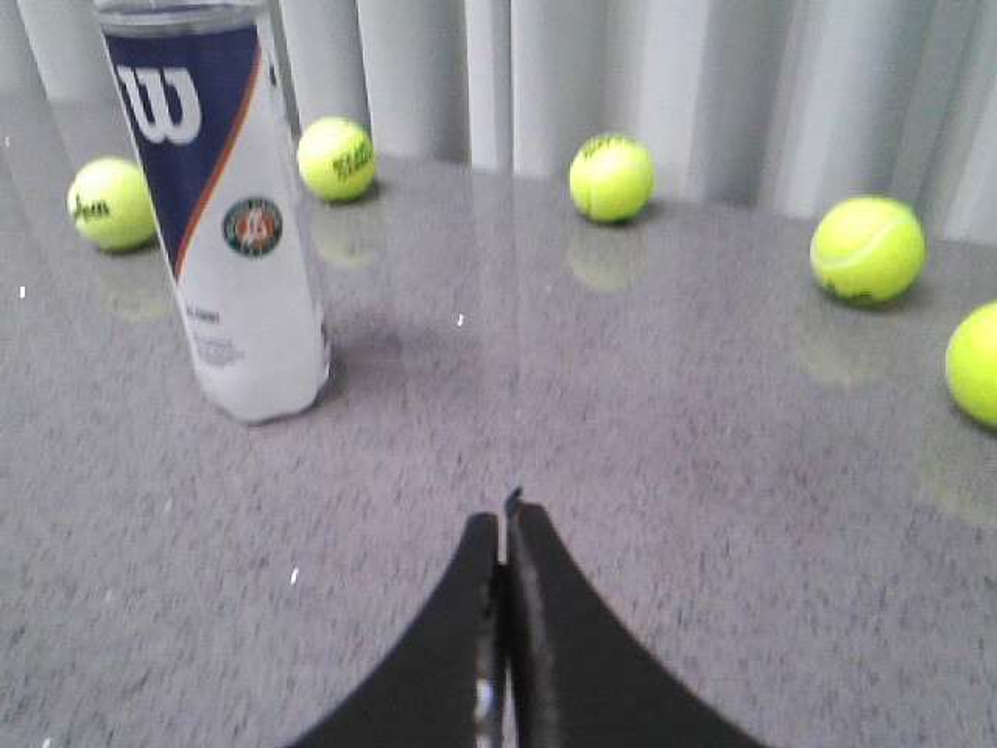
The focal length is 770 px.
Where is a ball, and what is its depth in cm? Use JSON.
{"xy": [611, 178], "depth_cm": 60.4}
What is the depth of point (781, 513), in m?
0.36
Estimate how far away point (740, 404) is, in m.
0.43
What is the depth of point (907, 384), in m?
0.44
